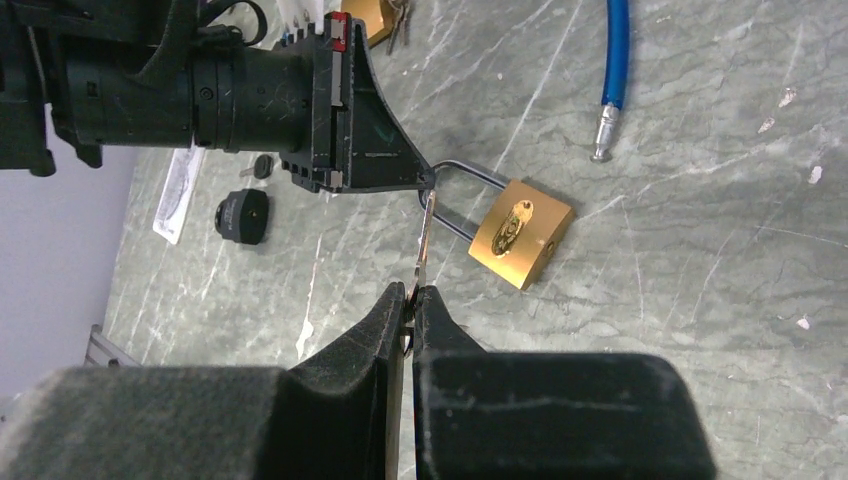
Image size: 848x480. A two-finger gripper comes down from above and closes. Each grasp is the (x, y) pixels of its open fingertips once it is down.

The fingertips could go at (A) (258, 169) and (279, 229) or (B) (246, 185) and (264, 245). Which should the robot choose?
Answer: B

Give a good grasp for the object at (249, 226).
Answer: [[244, 251], [253, 184]]

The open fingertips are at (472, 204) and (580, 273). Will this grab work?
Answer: Yes

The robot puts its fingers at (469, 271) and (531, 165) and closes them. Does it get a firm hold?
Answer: Yes

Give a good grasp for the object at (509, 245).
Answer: [[484, 209], [567, 261]]

